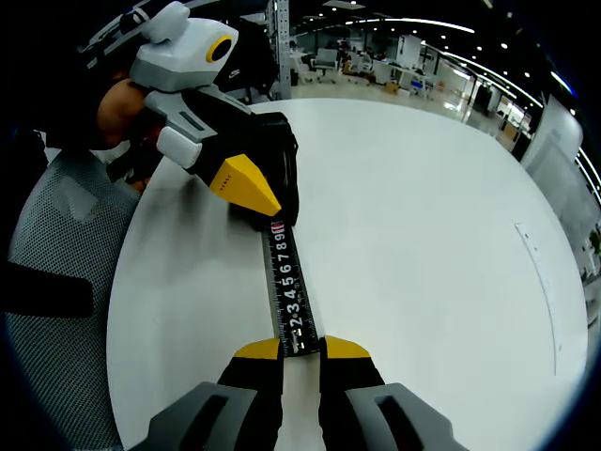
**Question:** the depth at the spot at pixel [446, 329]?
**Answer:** About 12.1 cm.

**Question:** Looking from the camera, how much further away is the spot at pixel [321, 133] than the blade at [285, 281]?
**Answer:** Something like 15.4 cm.

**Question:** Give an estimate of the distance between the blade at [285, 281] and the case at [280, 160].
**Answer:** Somewhere around 9.9 cm.

